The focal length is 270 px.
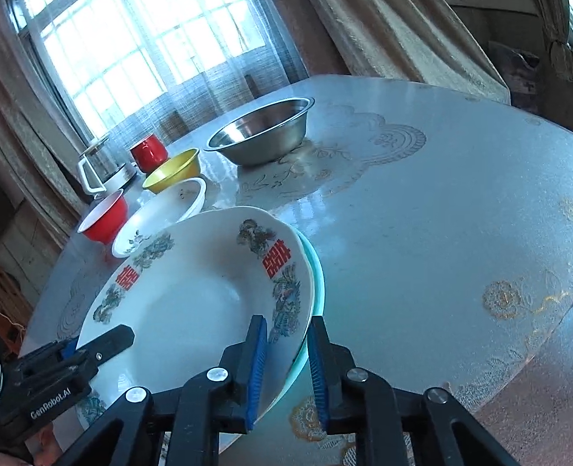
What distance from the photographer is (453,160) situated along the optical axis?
22.3cm

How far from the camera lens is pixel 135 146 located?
0.59 metres

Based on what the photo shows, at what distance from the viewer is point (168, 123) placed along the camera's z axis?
1.06 m

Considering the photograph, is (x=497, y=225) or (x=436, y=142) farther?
(x=436, y=142)

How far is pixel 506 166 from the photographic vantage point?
18.8 cm

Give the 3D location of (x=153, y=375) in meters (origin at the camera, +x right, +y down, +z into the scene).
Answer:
(-0.092, 0.096, 0.148)

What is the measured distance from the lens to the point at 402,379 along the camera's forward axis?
4.34 inches

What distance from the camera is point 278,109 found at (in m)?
0.39

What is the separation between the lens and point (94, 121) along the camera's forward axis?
1.12 metres

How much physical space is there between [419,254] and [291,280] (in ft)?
0.31

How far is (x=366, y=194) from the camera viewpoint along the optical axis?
0.751 feet

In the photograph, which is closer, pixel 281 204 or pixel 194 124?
pixel 281 204

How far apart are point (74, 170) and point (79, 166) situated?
1.618 ft

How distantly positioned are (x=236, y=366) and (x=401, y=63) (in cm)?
111.1

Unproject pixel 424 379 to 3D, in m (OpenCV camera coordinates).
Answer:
(0.069, 0.071, 0.105)

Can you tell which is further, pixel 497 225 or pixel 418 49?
pixel 418 49

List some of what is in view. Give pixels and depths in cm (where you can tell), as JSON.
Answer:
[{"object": "teal plate", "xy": [316, 278]}, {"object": "white plate", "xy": [188, 308], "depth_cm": 17.4}, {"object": "lace-patterned table", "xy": [444, 252]}]

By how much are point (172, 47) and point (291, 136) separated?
115.2 centimetres
